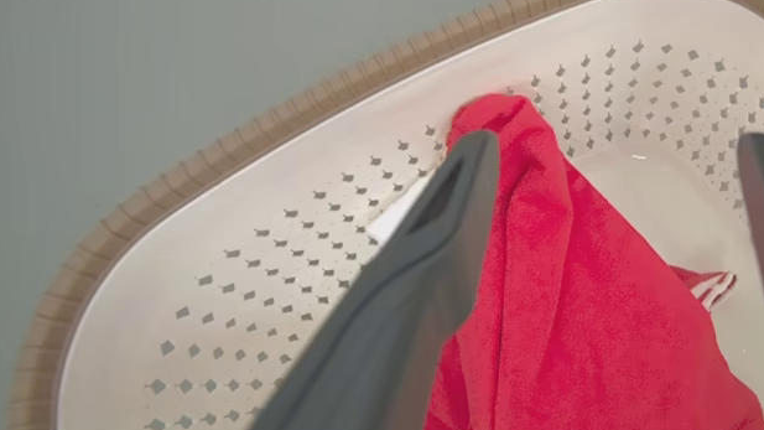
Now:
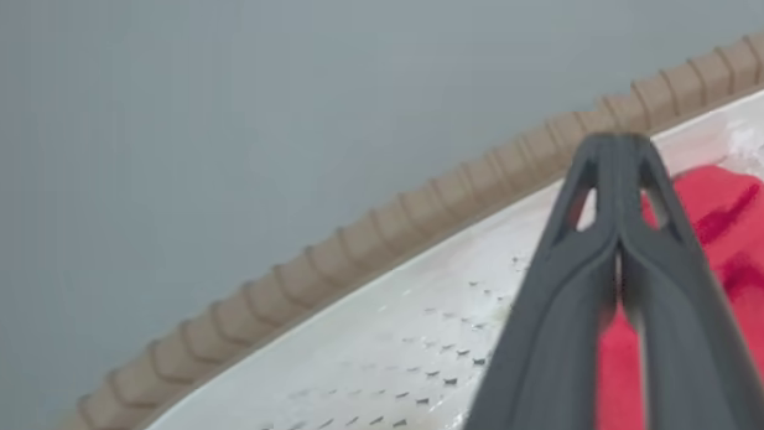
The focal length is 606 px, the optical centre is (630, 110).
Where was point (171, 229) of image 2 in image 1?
[109, 212]
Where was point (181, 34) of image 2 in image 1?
[110, 55]
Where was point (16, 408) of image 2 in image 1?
out of view
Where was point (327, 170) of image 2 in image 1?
hidden
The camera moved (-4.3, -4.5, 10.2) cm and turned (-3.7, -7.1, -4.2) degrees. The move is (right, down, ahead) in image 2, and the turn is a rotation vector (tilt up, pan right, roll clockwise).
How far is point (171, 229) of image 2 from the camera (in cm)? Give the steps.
Match in image 1: (109, 212)
Lens distortion: too large to triangulate
Depth by eye ≈ 30.9 cm
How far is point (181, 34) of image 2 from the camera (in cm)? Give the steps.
Match in image 1: (110, 55)
Lens distortion: too large to triangulate
Depth by eye ≈ 34.5 cm
